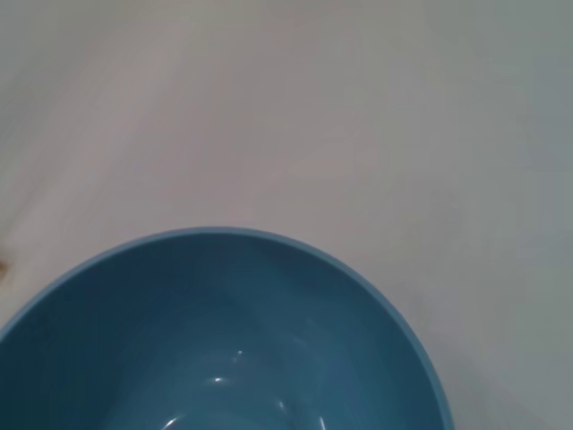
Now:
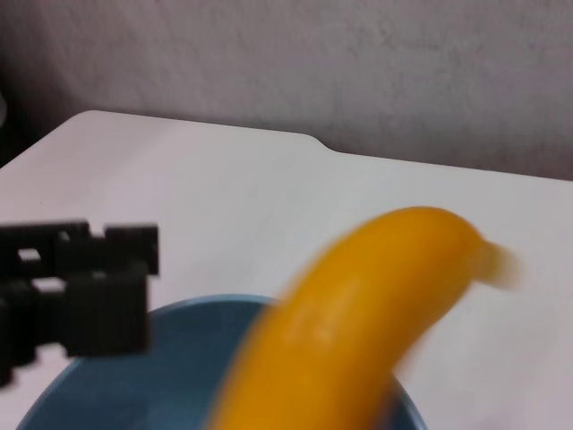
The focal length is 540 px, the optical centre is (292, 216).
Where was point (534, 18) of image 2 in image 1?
out of view
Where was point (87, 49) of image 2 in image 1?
out of view
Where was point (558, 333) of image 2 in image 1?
[375, 96]
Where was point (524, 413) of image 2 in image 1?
[339, 167]
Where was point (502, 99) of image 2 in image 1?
out of view
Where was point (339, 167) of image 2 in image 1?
out of view
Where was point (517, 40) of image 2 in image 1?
out of view
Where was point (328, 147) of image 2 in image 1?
out of view
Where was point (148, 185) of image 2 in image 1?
out of view
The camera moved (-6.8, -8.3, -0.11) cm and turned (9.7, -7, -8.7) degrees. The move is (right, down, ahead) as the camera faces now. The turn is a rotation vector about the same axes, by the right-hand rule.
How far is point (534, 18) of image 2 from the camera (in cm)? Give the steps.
Same point in image 1: out of view, so can't triangulate
Estimated depth: about 41.8 cm
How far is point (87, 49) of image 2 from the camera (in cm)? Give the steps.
Same point in image 1: out of view, so can't triangulate
Estimated depth: about 75.9 cm
